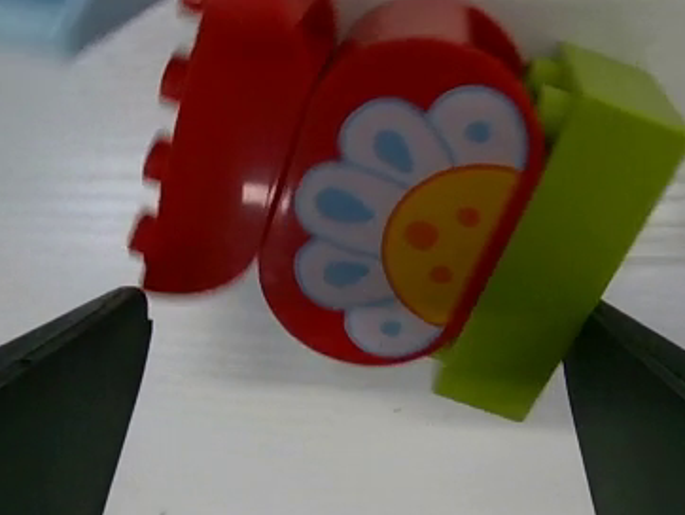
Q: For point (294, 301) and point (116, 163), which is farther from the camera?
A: point (116, 163)
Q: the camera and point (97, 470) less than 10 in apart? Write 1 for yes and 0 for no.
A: 1
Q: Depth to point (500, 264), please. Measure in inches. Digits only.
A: 4.8
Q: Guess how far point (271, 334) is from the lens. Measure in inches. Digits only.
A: 7.0
